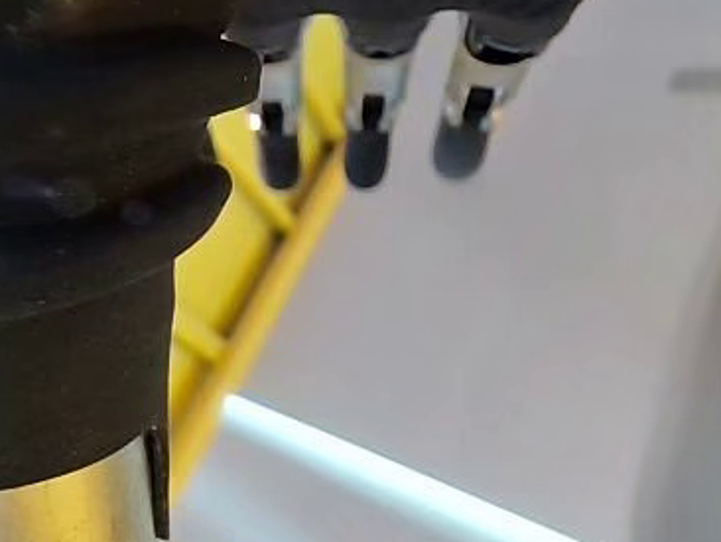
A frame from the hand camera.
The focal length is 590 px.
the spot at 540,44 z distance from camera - 114 mm
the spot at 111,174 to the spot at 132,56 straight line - 13 mm
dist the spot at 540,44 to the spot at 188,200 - 76 mm
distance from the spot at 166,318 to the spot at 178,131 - 28 mm
